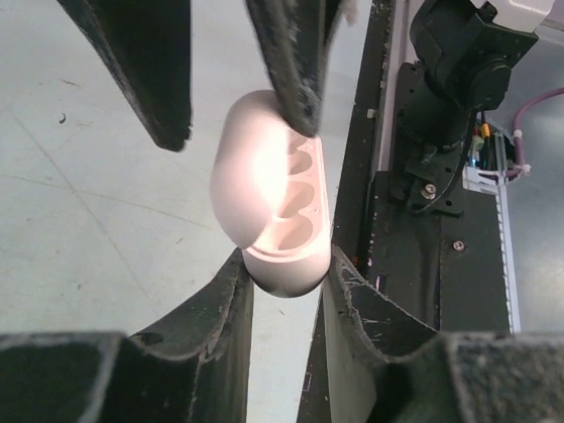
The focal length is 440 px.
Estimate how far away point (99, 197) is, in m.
0.343
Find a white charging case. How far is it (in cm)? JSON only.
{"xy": [268, 181], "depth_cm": 10.7}
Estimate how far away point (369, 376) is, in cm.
5.8
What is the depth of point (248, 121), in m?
0.118
